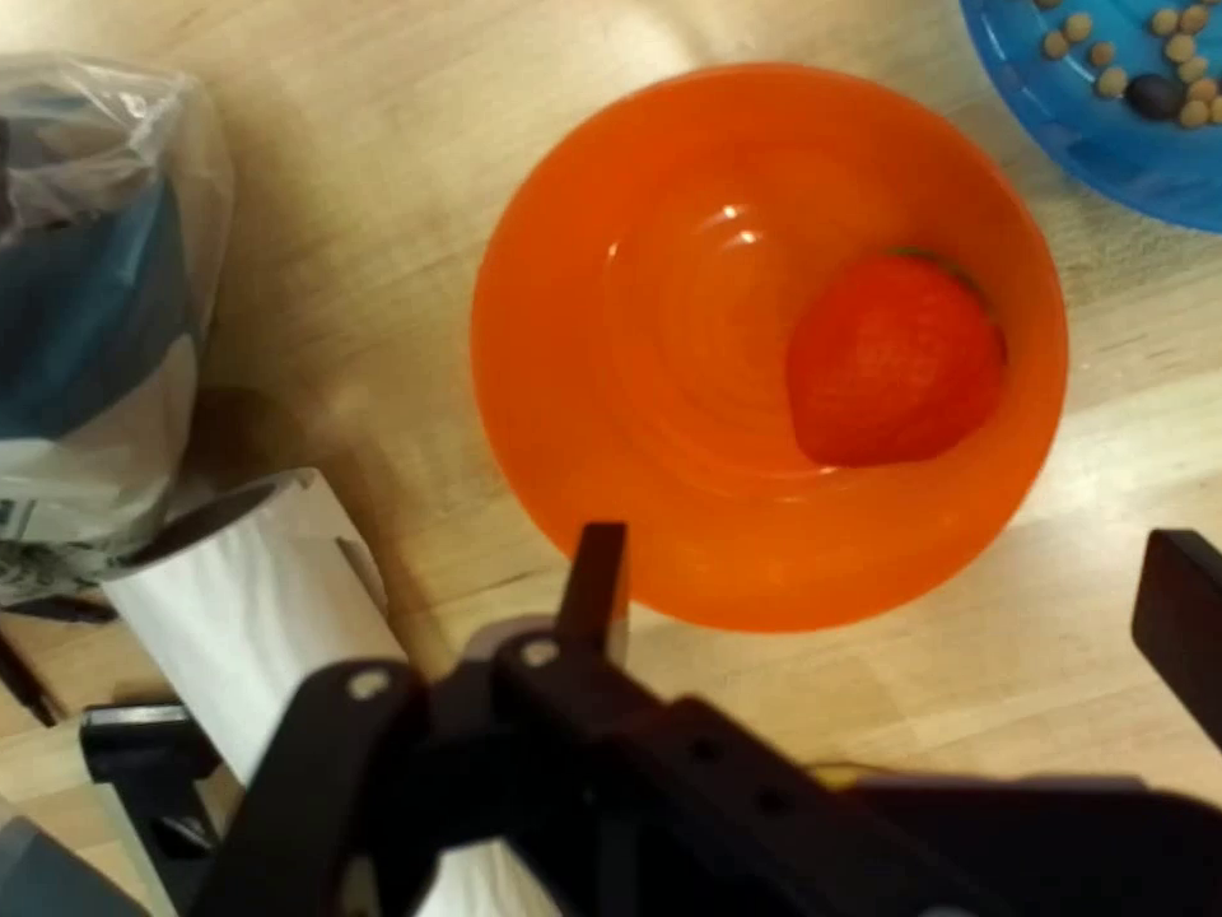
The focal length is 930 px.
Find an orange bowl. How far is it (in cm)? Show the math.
Location: (761, 170)
Opposite edges: (768, 65), (768, 631)
Span in pixels = 631 − 65 = 566 px
Actual span ≈ 11.9 cm
Depth = focal length × actual span ÷ span in pixels = 930 × 11.9 ÷ 566 = 19.6 cm
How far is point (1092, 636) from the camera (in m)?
0.26
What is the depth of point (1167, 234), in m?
0.21
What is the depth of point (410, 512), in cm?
27.3
